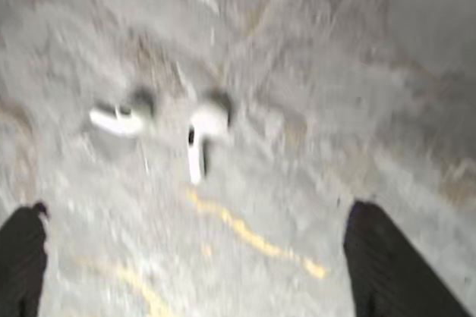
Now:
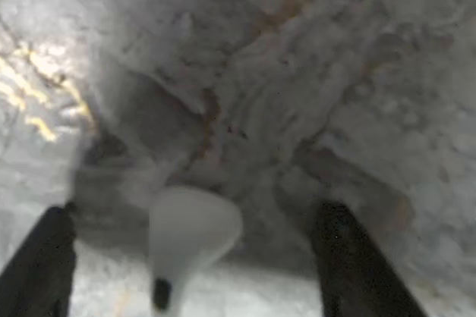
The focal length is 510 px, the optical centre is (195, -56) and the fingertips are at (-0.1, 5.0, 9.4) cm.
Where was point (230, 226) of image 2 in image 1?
[228, 130]
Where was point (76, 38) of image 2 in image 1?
[172, 42]
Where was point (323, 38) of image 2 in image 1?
[263, 40]
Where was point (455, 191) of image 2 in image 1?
[324, 115]
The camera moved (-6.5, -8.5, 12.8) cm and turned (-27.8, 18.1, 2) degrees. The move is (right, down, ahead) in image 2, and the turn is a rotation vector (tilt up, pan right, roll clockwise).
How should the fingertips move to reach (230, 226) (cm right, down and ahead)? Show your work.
Match in image 1: (228, 130)
Lens distortion: small
Corrected for the turn = (228, 130) rotated by (27.8, -18.1, -2) degrees = (65, -124)
Shift in y = -124 - 226 = -350 px
Pixels from centre = -124 - (-56) = -68 px
Depth = (focal length * move down - pixels from centre * move ahead) / shift = (510 * (-8.5) - (-68) * 12.8) / (-350) = (-4335 - (-870.4)) / (-350) = -3464.6 / (-350) = 9.9 cm
Right of the camera: about 0.7 cm
Down from the camera: about 5.2 cm
From the fingertips = (right, down, depth) - fingertips = (0.7, 5.2, 9.9) - (-0.1, 5.0, 9.4) = (0.8, 0.2, 0.5) cm
Between the fingers? yes
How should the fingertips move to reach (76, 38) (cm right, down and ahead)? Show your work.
Match in image 1: (172, 42)
Lens distortion: small
Corrected for the turn = (172, 42) rotated by (27.8, -18.1, -2) degrees = (-5, -211)
Shift in y = -211 - 38 = -249 px
Pixels from centre = -211 - (-56) = -155 px
Depth = (focal length * move down - pixels from centre * move ahead) / shift = (510 * (-8.5) - (-155) * 12.8) / (-249) = (-4335 - (-1984)) / (-249) = -2351 / (-249) = 9.4 cm
Right of the camera = (x - centre x) * depth / focal length = (76 - 195) * 9.4 / 510 = -2.2 cm
Down from the camera = (y - centre y) * depth / focal length = (38 - (-56)) * 9.4 / 510 = 1.7 cm
From the fingertips = (right, down, depth) - fingertips = (-2.2, 1.7, 9.4) - (-0.1, 5.0, 9.4) = (-2.1, -3.3, 0.0) cm
Between the fingers? no
